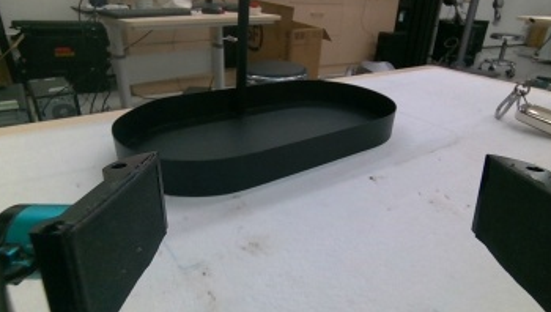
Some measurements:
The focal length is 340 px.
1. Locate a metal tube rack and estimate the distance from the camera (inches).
can't see any metal tube rack
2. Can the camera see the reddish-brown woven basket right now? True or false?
false
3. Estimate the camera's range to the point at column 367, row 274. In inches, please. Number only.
7.6
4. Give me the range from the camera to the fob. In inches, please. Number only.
15.3
